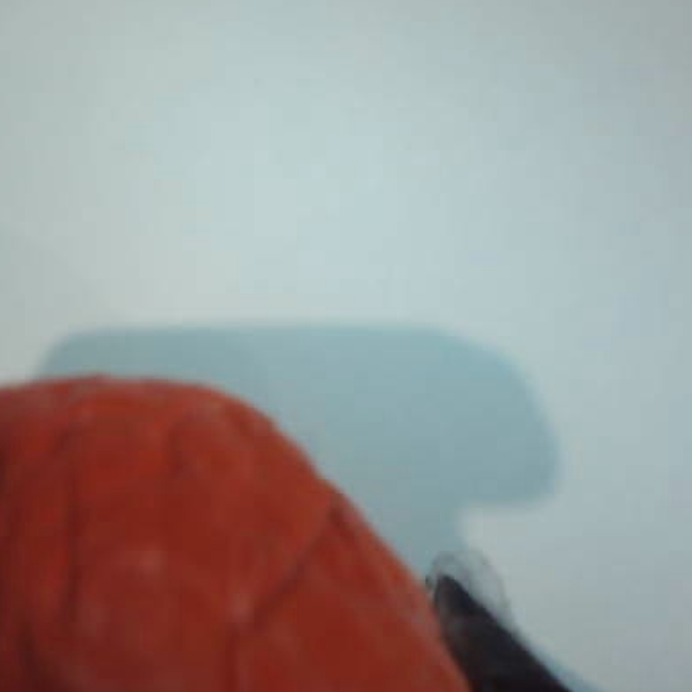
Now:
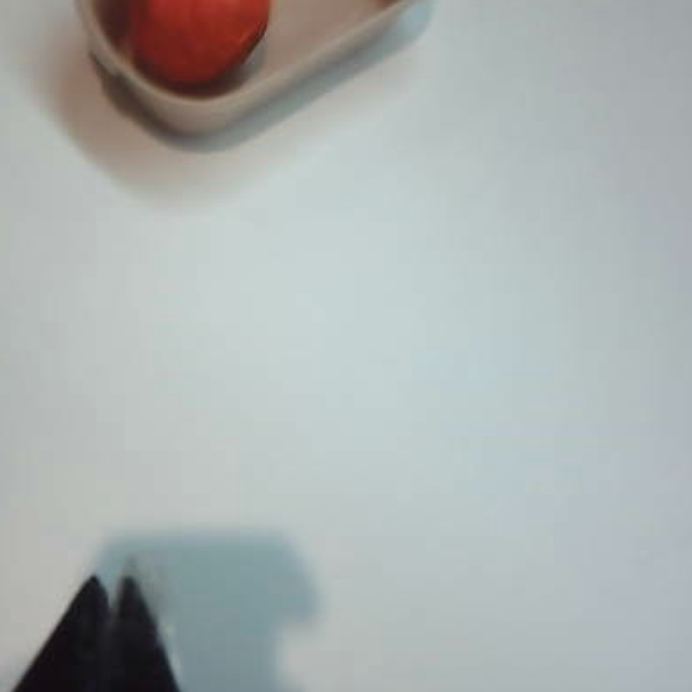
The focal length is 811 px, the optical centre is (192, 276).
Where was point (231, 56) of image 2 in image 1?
out of view
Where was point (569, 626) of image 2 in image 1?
out of view
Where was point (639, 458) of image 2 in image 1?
out of view
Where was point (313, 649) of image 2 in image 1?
out of view
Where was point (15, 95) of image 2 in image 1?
out of view
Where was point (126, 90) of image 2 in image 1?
out of view
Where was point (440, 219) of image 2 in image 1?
out of view
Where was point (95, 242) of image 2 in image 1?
out of view
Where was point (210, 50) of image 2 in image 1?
out of view
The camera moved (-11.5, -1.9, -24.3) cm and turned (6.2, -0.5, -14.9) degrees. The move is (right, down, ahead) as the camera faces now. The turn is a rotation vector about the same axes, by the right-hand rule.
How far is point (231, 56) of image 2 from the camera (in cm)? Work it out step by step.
Same point in image 1: out of view, so can't triangulate
Depth ≈ 39.7 cm
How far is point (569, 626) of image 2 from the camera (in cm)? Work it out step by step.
Same point in image 1: out of view, so can't triangulate
Depth ≈ 33.0 cm
